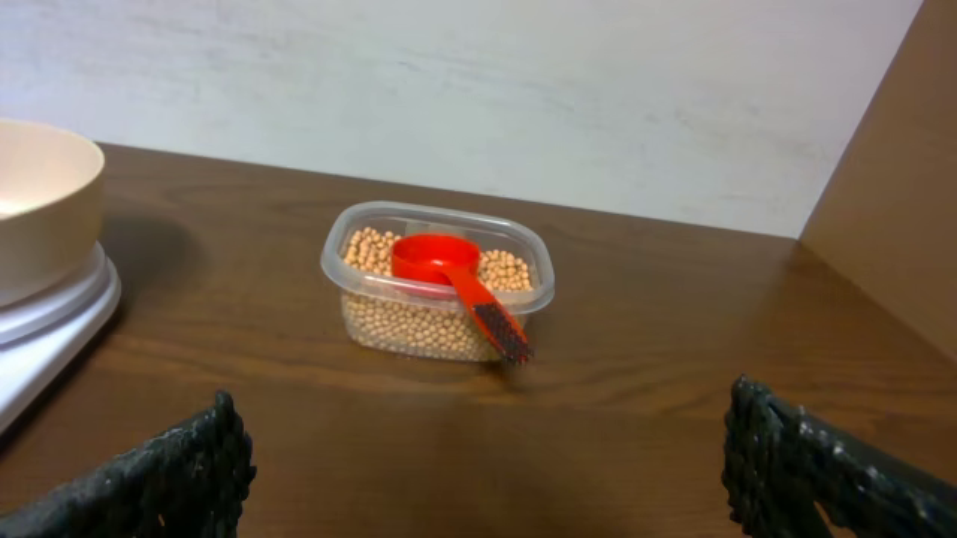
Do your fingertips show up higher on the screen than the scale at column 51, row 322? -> No.
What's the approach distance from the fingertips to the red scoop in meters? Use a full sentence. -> The approach-axis offset between the TCP and the red scoop is 0.260m.
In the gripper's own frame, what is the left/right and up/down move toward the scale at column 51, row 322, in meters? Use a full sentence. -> Aligning the claw with the scale at column 51, row 322 in gripper coordinates takes 0.246m left and 0.074m down.
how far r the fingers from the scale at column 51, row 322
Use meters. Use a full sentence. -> The distance separating the scale from the fingertips is 0.306m.
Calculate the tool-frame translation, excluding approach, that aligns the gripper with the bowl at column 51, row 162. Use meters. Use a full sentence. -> The sideways and vertical offset from the gripper's axis to the bowl at column 51, row 162 is 0.288m left and 0.000m up.
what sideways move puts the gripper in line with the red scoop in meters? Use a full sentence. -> I need to move sideways to line up with the red scoop, and the move is 0.027m left.
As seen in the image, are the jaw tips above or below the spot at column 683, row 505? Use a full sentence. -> In the image, the jaw tips are above the spot at column 683, row 505.
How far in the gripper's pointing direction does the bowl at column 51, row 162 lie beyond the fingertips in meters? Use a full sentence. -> The approach-axis offset between the TCP and the bowl at column 51, row 162 is 0.252m.
